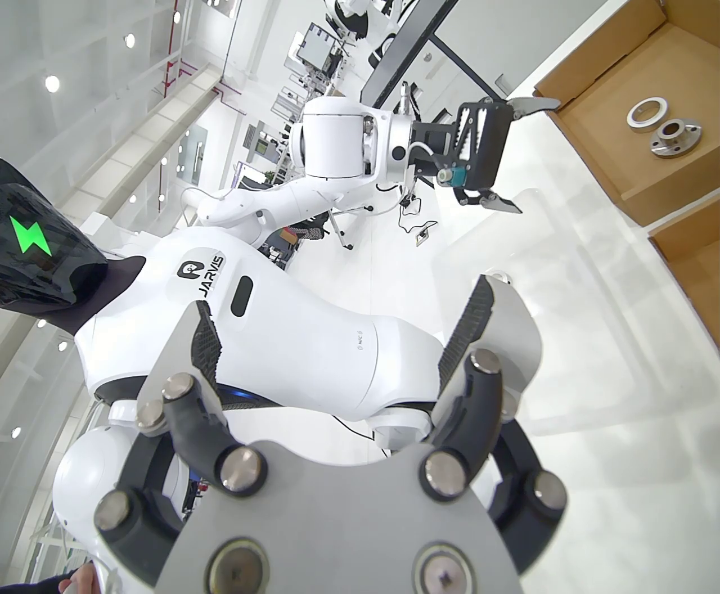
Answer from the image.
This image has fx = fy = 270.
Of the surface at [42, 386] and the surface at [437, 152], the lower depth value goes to the surface at [437, 152].
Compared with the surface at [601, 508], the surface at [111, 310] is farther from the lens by 12 cm.
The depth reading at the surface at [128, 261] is 42 cm.
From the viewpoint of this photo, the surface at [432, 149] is 29 cm away.
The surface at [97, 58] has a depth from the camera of 361 cm.
